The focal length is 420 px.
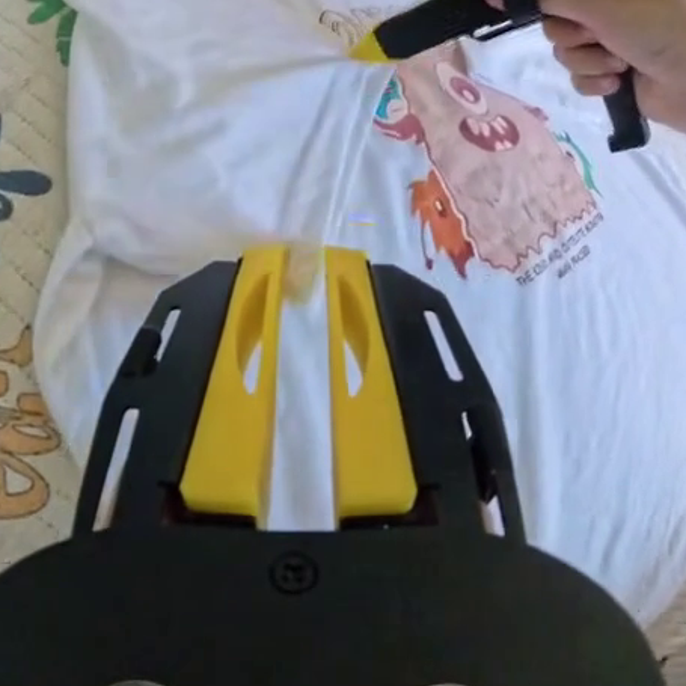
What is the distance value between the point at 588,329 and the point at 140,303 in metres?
0.281

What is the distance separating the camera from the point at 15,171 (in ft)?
0.519

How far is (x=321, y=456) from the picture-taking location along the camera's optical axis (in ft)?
0.640

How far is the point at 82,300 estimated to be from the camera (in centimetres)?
16.4

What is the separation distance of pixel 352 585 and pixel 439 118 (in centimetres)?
29.2

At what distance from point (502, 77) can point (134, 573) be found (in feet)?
1.321

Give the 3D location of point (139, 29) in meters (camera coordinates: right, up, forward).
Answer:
(-0.128, 0.191, 0.194)

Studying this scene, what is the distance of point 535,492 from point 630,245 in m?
0.232

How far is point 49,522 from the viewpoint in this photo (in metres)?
0.143

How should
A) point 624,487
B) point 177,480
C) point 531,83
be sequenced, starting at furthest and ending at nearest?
point 531,83 → point 624,487 → point 177,480

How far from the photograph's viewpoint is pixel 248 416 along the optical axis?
3.06 inches

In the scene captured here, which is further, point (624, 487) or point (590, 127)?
point (590, 127)

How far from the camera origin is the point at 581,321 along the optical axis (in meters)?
0.273

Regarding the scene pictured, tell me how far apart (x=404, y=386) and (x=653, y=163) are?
0.521m

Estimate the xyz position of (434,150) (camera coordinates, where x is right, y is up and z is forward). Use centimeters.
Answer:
(6.4, 12.5, 25.7)

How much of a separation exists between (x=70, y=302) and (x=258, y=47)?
0.649 ft

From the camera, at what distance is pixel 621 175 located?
1.141 ft

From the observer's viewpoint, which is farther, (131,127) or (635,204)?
(635,204)

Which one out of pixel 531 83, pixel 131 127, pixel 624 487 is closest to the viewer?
pixel 131 127

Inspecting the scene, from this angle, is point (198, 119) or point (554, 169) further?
point (554, 169)

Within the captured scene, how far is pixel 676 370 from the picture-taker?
31.7 cm

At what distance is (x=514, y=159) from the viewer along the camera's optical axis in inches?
11.13

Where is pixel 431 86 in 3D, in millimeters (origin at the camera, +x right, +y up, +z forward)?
(71, 185, 271)
